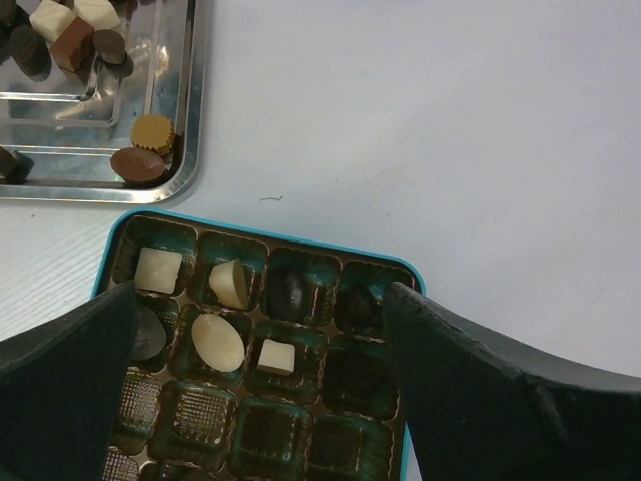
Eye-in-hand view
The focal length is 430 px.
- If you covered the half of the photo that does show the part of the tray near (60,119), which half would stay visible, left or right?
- Right.
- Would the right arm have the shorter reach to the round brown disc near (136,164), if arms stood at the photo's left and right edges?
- No.
